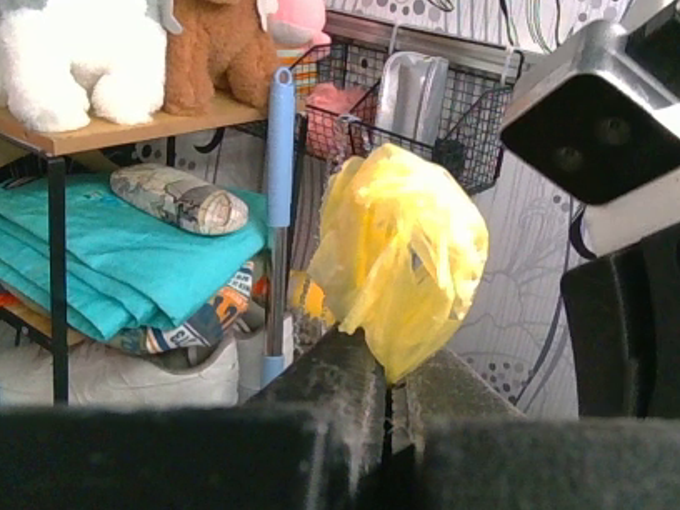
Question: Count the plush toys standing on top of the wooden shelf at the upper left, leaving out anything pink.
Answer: Two

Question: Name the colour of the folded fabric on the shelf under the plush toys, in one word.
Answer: Turquoise

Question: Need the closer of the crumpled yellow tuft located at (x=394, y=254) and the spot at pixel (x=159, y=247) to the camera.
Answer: crumpled yellow tuft located at (x=394, y=254)

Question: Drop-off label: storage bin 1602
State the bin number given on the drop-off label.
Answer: Bin 1602

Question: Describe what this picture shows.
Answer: A gripper holds a crumpled yellow plastic bag in a cluttered room with a shelf of plush toys, folded fabric and a wire basket on the wall.

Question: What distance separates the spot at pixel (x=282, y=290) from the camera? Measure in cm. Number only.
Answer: 66.8

